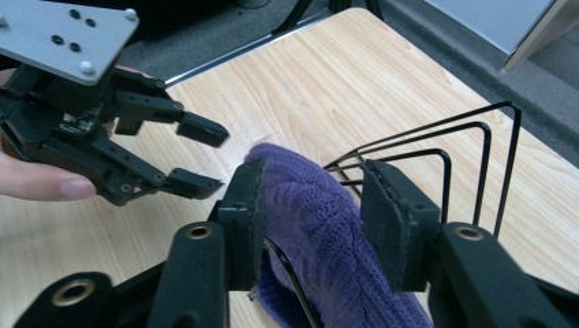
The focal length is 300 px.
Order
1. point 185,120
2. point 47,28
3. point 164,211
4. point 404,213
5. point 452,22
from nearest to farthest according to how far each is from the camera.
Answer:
point 404,213
point 47,28
point 185,120
point 164,211
point 452,22

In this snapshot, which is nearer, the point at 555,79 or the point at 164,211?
the point at 164,211

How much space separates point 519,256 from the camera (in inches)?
11.62

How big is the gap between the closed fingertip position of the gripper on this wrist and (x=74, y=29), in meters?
0.151

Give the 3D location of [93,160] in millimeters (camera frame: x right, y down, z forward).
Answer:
(-119, -2, 179)

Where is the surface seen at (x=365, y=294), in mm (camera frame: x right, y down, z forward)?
(25, 43, 97)

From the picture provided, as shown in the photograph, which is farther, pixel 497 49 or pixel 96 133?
pixel 497 49

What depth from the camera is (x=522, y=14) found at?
1.083m

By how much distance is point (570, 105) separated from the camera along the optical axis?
113.4cm

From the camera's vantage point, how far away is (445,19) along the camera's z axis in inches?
51.89

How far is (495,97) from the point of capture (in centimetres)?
116.5

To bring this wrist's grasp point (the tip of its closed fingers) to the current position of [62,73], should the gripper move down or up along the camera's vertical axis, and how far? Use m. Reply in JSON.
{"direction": "up", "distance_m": 0.052}

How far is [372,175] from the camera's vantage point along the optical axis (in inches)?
3.65

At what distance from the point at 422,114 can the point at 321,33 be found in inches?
8.06

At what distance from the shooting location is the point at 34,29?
0.474 ft

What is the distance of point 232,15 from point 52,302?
5.234 ft

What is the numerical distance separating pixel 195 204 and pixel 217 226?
0.274 metres

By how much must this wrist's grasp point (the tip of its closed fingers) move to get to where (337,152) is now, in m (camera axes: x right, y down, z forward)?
(0.050, -0.020, 0.246)

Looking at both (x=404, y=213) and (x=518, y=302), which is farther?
(x=404, y=213)

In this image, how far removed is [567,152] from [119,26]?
4.530 feet

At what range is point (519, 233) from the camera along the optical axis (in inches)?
12.06

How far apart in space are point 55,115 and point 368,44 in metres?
0.413

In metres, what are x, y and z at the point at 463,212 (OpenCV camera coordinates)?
(0.188, 0.053, 0.318)

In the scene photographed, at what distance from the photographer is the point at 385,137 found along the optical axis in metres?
0.368

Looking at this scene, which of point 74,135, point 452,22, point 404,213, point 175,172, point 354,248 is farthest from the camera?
point 452,22

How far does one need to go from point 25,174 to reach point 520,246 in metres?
0.413

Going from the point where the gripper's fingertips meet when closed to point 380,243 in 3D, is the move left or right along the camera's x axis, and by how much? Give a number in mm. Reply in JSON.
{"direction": "right", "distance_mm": 17}
